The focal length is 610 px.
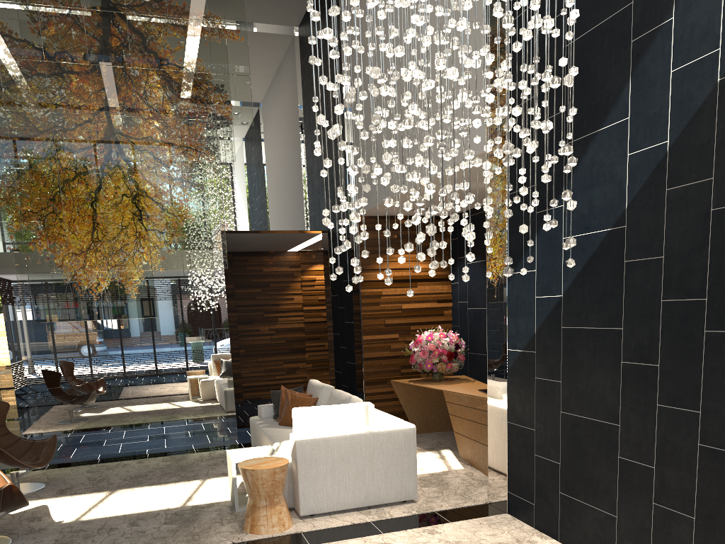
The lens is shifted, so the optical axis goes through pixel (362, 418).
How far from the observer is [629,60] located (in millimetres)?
3213

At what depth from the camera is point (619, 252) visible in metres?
3.42

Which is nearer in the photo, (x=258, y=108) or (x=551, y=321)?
(x=551, y=321)

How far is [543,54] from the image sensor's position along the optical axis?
153 inches

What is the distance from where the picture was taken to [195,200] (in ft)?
24.4

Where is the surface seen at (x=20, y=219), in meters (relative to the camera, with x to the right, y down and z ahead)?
(-3.86, -2.24, 6.88)

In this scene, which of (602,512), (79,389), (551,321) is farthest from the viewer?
(79,389)

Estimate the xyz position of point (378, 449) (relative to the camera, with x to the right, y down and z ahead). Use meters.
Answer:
(0.13, 0.25, 5.01)

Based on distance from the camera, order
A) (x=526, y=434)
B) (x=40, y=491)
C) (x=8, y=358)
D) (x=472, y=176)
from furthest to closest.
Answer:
(x=8, y=358)
(x=40, y=491)
(x=472, y=176)
(x=526, y=434)

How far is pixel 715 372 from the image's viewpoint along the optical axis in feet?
9.52

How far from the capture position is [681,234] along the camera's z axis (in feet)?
9.88

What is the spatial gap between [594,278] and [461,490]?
2.42 metres

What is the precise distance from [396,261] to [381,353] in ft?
3.92

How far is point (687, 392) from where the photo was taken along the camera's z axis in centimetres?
307

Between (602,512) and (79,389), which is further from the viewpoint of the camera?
(79,389)

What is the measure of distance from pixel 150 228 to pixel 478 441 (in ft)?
15.2

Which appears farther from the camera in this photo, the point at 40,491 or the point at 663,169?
the point at 40,491

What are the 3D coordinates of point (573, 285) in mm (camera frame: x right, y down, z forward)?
(1322, -831, 3818)

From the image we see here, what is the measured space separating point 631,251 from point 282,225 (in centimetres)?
624

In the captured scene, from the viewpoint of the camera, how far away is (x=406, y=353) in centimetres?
811

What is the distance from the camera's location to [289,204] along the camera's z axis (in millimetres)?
8680

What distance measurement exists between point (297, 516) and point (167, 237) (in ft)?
13.9

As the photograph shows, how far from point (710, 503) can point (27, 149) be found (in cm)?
746
